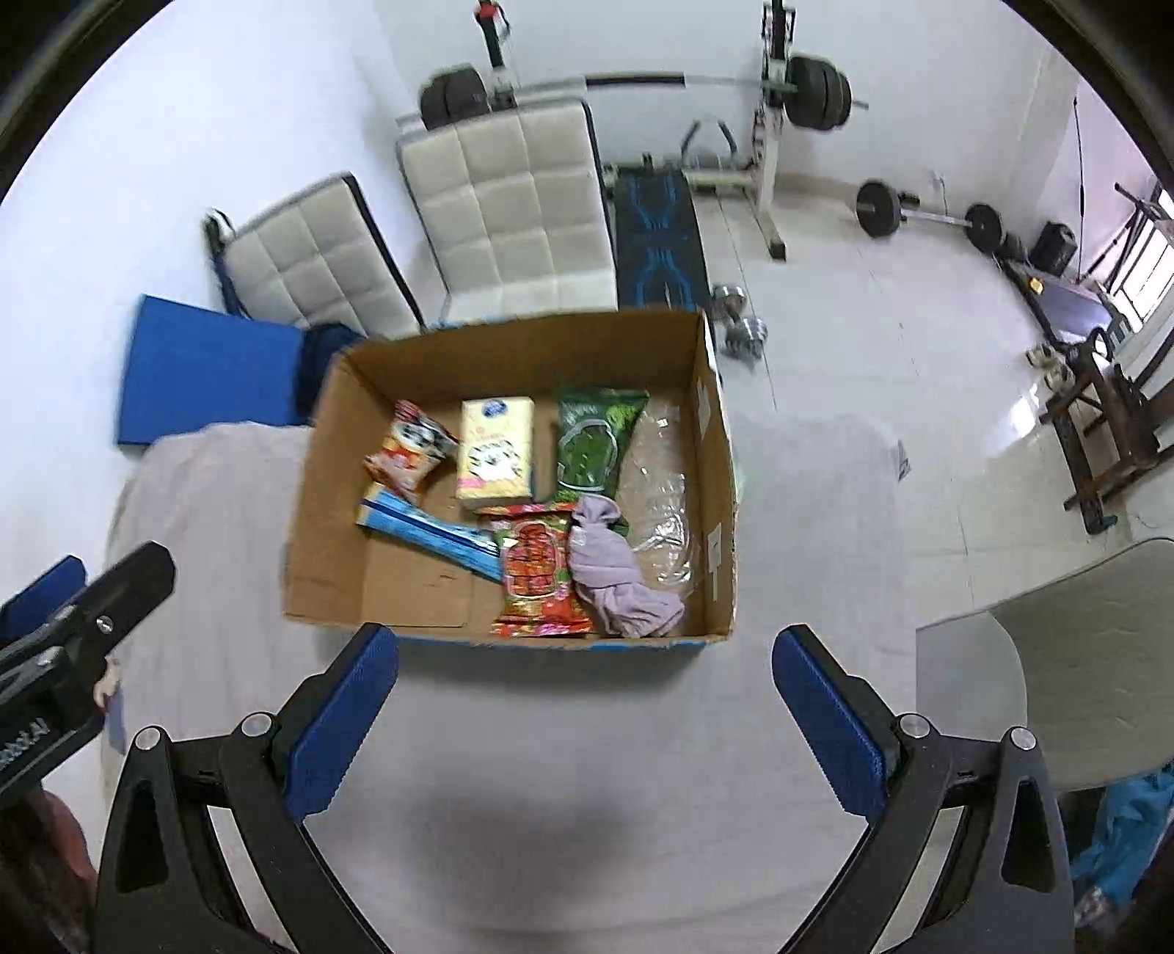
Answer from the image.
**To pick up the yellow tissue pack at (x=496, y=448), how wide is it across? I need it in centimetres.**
approximately 6.9 centimetres

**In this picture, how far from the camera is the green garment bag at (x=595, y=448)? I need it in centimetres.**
approximately 37.1 centimetres

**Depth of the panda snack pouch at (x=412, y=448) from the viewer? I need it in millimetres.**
approximately 394 millimetres

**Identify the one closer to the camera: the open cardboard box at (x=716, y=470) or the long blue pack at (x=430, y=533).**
the open cardboard box

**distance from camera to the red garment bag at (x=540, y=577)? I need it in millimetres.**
approximately 359 millimetres

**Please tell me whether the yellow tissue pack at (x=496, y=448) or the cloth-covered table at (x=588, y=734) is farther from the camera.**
the yellow tissue pack

